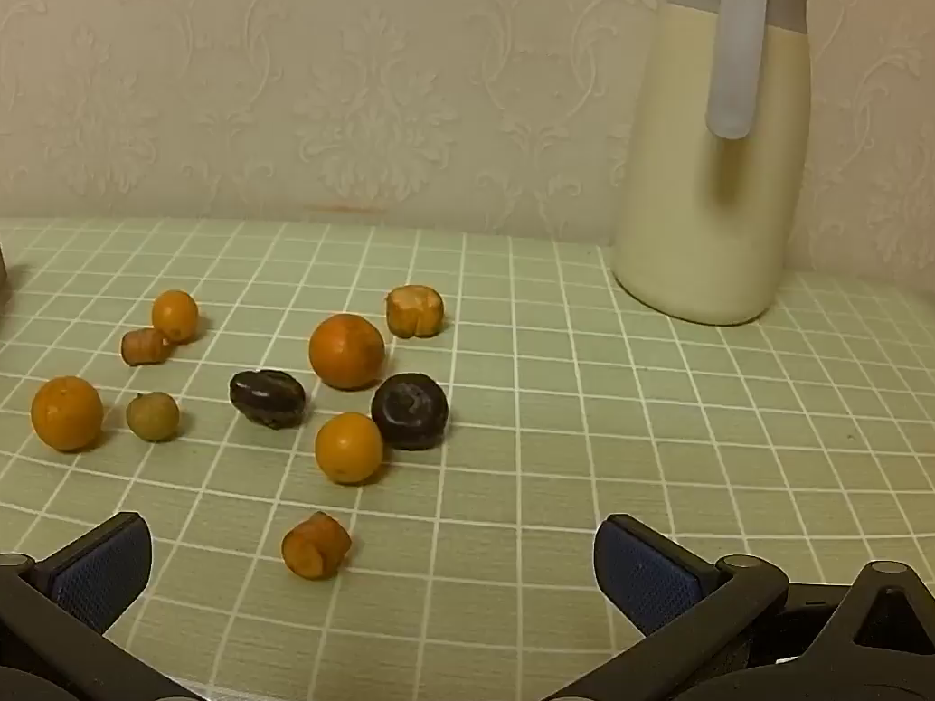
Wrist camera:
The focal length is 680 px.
Using screen coordinates where y increases downward, is the dy needed to move a cursor from the cream thermos jug to the smaller orange at x=347, y=443 negative or positive?
[A] negative [B] positive
Answer:
[B] positive
On the horizontal interval spanning the centers of the cream thermos jug and the smaller orange at x=347, y=443, which end, right or left, is the smaller orange at x=347, y=443 at?
[A] right [B] left
Answer:
[B] left
If I put my fingers on the left side of the cream thermos jug, from the camera's view, are they between the cream thermos jug and the smaller orange at x=347, y=443?
[A] no [B] yes
Answer:
[B] yes
In the sentence 'the smaller orange at x=347, y=443 is ___ than the cream thermos jug', which word makes the sentence false, bigger or smaller?
[A] bigger [B] smaller
Answer:
[A] bigger
